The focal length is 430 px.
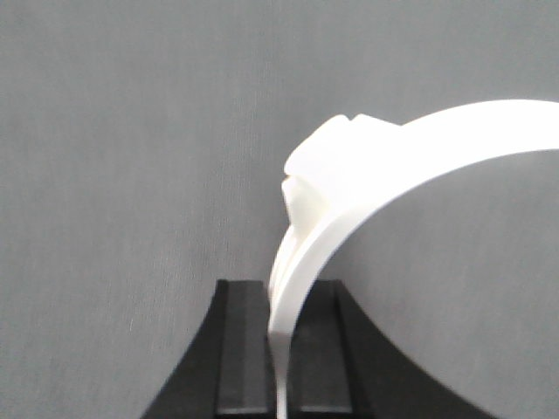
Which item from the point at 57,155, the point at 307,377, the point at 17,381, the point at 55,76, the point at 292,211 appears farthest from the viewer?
the point at 55,76

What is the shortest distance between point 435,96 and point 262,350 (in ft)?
1.154

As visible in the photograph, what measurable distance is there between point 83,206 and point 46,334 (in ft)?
0.319

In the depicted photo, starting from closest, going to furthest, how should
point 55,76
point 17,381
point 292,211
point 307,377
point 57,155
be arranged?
1. point 307,377
2. point 292,211
3. point 17,381
4. point 57,155
5. point 55,76

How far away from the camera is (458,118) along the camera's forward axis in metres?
0.095

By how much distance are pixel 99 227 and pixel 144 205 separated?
0.037 m

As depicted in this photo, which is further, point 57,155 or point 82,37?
point 82,37

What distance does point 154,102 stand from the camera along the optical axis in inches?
15.02

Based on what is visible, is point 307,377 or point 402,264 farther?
point 402,264

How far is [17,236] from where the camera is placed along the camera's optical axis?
329 mm

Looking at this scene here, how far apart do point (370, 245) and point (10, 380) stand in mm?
270

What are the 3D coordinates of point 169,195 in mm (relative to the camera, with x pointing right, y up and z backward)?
(-90, 0, -352)

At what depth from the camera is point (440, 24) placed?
41.5cm

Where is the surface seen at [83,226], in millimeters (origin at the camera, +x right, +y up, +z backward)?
(-152, -24, -336)

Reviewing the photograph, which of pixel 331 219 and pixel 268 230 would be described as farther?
pixel 268 230

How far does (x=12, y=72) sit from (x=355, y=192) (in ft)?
1.330

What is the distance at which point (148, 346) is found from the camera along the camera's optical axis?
0.310 m

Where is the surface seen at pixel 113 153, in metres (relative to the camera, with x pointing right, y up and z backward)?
(-0.139, 0.035, -0.362)

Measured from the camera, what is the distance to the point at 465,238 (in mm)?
339

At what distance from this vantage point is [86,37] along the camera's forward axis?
1.312 ft

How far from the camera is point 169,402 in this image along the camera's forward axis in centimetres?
7.3

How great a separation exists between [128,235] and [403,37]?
0.305 meters

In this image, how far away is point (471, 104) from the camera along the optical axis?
0.378 m
